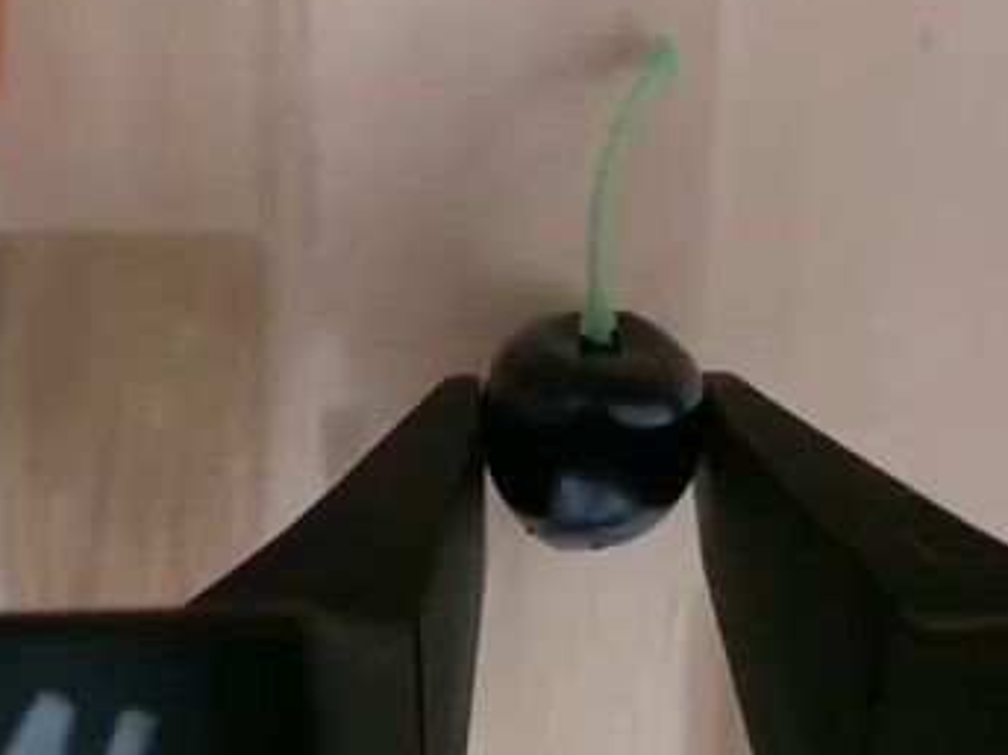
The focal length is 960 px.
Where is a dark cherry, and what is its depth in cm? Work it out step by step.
Position in the image: (592, 409)
Opposite edges: (593, 345), (593, 547)
Size in pixels = 547 − 345 = 202 px
Physical size ≈ 2.1 cm
Distance = focal length × physical size ÷ size in pixels = 960 × 2.1 ÷ 202 = 10.0 cm
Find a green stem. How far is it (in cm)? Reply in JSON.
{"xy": [598, 312], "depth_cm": 10.5}
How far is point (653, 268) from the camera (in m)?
0.115
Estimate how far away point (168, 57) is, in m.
0.113
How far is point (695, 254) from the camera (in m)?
0.114
